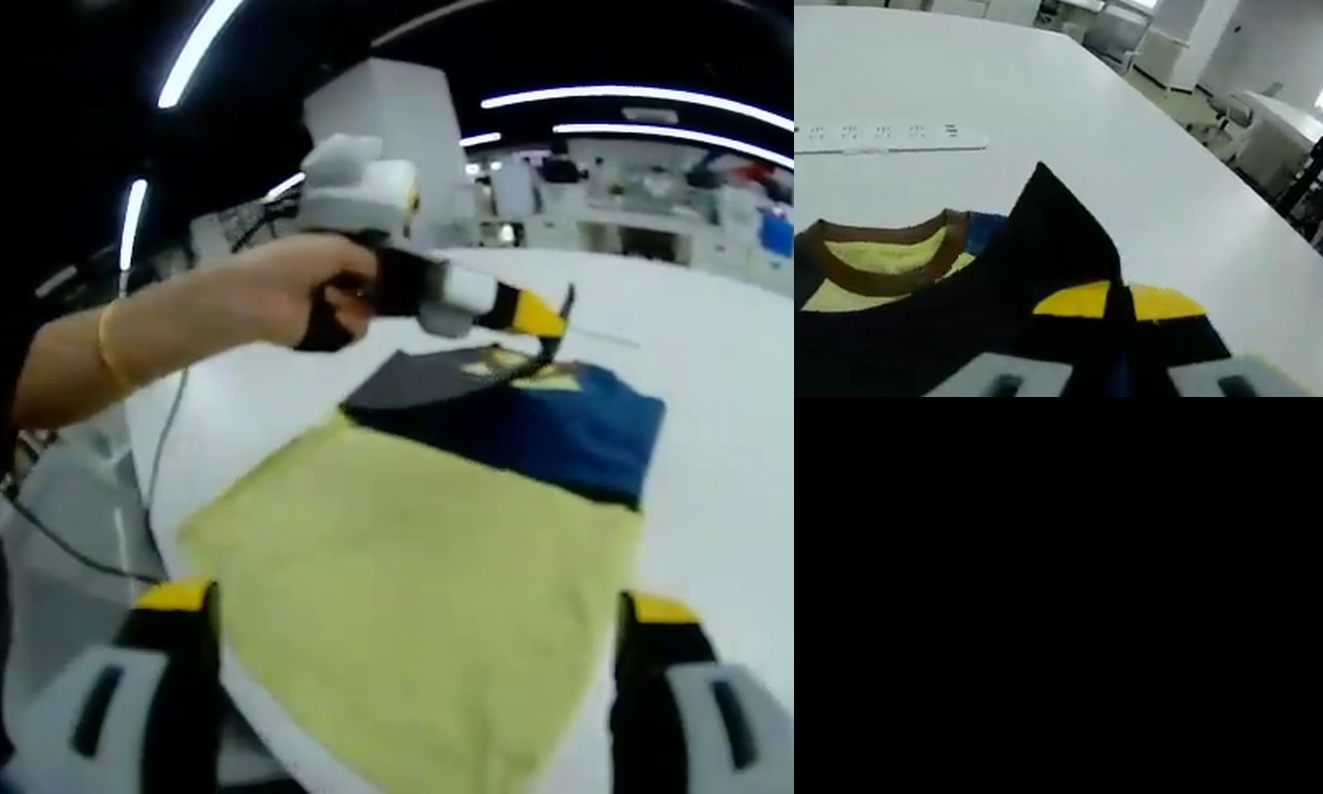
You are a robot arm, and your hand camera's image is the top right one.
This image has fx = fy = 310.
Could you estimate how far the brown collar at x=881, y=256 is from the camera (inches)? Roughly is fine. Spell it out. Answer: eight inches
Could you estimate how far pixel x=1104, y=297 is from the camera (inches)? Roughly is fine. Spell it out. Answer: four inches
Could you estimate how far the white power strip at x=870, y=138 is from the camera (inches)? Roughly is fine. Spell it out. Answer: twelve inches
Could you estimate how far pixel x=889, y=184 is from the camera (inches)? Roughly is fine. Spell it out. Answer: ten inches
